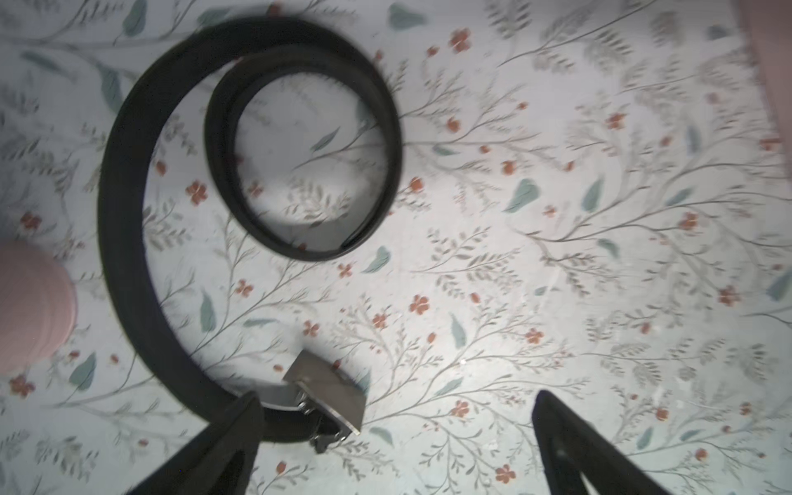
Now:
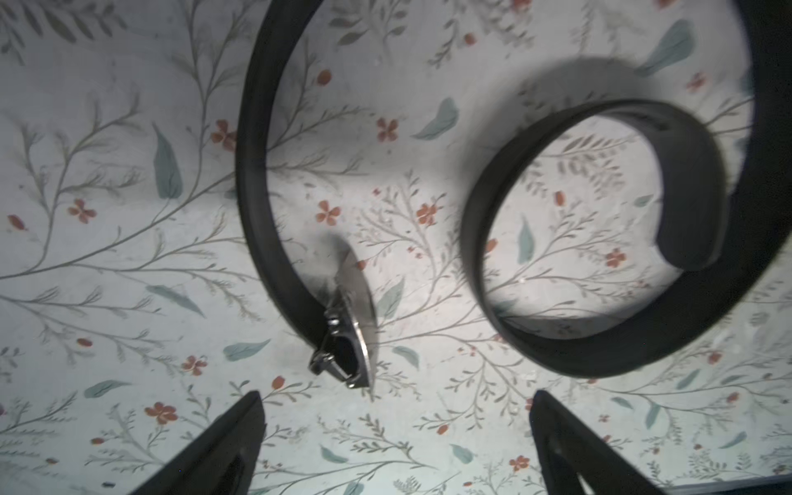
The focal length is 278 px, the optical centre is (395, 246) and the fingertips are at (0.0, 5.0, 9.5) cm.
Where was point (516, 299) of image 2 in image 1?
[462, 378]
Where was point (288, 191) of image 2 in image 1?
[283, 317]
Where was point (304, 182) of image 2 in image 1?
[293, 310]
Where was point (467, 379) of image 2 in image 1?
[436, 453]
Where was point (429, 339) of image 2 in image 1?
[397, 418]
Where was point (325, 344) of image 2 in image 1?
[318, 427]
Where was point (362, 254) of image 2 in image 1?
[337, 355]
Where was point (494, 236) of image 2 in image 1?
[432, 331]
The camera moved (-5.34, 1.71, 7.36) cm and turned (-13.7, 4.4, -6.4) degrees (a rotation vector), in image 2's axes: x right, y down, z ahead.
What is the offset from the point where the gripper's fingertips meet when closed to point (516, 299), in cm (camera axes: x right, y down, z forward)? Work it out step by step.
Same point in image 1: (462, 378)
Lens distortion: small
Corrected for the turn = (462, 378) rotated by (13.7, -4.4, 6.4) degrees = (425, 307)
Shift in x = 425 - 516 = -91 px
Pixels from centre = 425 - 395 = 30 px
Depth = (focal length × move right - pixels from centre × move ahead) / shift = (278 × (-5.34) - 30 × 7.36) / (-91) = (-1484.52 - 220.8) / (-91) = -1705.32 / (-91) = 18.7 cm
Right of the camera ≈ 8.1 cm
Down from the camera ≈ 3.3 cm
Offset = (right, down, depth) - fingertips = (8.1, 3.3, 18.7) - (0.0, 5.0, 9.5) = (8.1, -1.7, 9.2) cm
Between the fingers? no
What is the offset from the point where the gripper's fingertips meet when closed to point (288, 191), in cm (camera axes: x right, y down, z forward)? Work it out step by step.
Same point in image 1: (283, 317)
Lens distortion: small, but non-square pixels can throw off triangulation
Estimated depth ≈ 15.4 cm
Right of the camera ≈ -6.0 cm
Down from the camera ≈ -2.9 cm
Offset = (right, down, depth) - fingertips = (-6.0, -2.9, 15.4) - (0.0, 5.0, 9.5) = (-6.0, -7.9, 5.9) cm
Between the fingers? no
